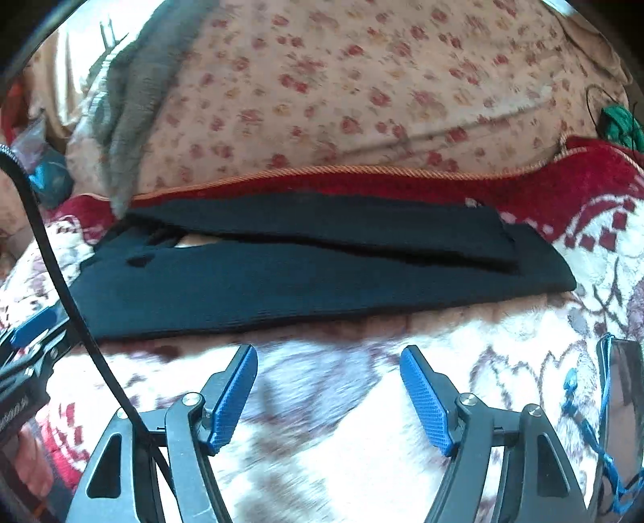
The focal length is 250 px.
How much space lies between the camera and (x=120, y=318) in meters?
0.173

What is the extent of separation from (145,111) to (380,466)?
2.041 ft

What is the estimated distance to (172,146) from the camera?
1.142 feet

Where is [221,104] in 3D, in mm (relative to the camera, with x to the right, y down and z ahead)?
(-172, -303, 306)

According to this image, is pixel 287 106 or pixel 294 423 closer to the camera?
pixel 294 423

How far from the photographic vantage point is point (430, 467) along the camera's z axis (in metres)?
0.089

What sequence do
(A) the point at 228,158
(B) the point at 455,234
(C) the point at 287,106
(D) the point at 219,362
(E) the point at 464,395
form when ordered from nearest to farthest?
(E) the point at 464,395, (D) the point at 219,362, (B) the point at 455,234, (C) the point at 287,106, (A) the point at 228,158

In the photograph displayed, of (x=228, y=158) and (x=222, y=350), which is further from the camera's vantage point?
(x=228, y=158)

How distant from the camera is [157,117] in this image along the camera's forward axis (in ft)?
1.110

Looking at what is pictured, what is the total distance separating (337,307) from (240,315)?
62mm

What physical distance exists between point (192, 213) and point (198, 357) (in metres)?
0.189

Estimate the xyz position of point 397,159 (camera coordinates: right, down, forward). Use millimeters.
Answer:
(98, -171, 295)

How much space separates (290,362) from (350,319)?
45mm

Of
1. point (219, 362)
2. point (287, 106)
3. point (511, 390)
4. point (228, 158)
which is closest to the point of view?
point (511, 390)

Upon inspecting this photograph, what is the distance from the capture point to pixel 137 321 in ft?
0.547

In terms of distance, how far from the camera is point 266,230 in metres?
0.211

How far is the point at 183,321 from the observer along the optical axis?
6.26 inches

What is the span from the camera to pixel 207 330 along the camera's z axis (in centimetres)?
15.3

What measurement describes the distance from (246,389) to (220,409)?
28 millimetres

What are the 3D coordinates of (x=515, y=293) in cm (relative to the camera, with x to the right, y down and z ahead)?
(13.9, 0.6, 14.2)

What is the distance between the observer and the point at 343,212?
21.9 centimetres

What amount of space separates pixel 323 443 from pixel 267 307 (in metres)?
0.089
